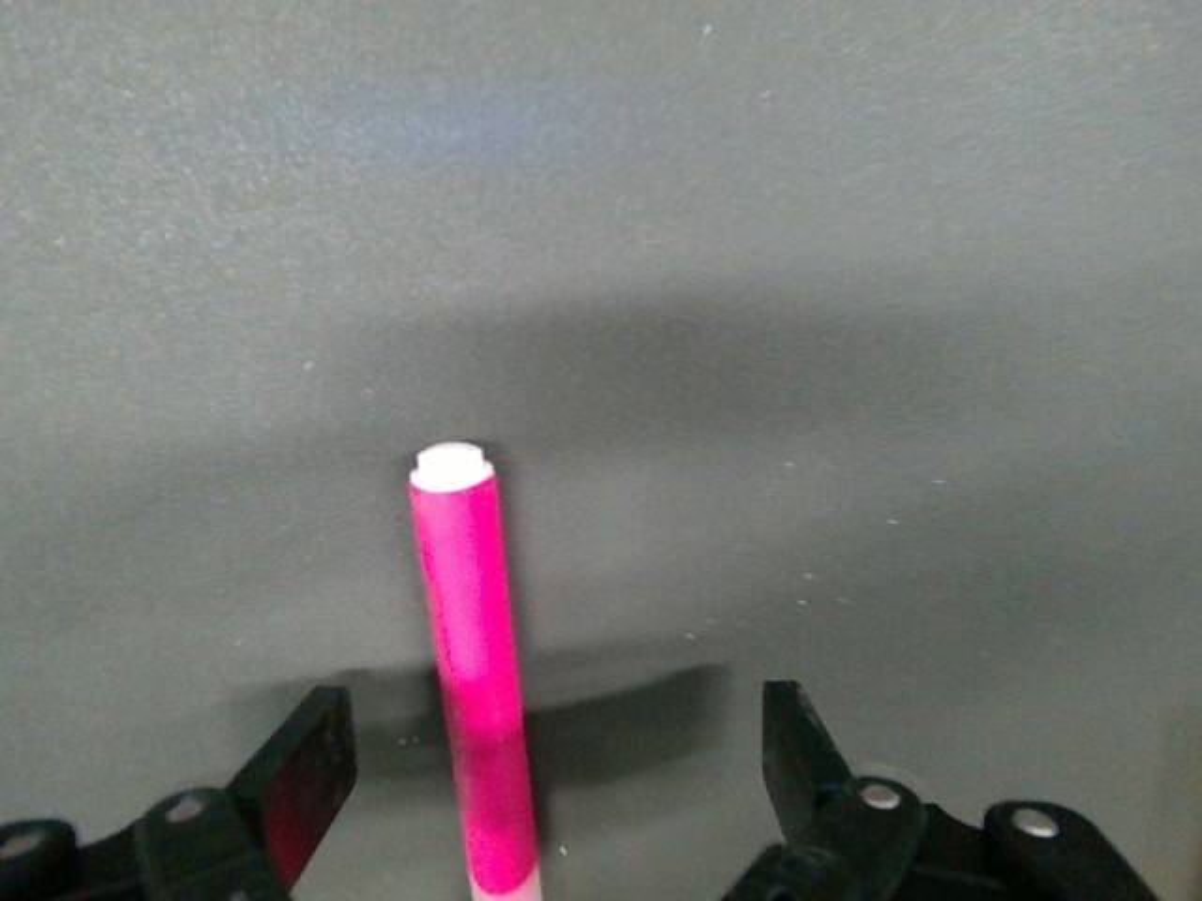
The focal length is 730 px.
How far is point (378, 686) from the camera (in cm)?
15.0
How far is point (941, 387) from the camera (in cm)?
14.5
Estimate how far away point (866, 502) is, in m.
0.150
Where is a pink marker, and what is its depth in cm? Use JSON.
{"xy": [453, 483], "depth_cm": 13.4}
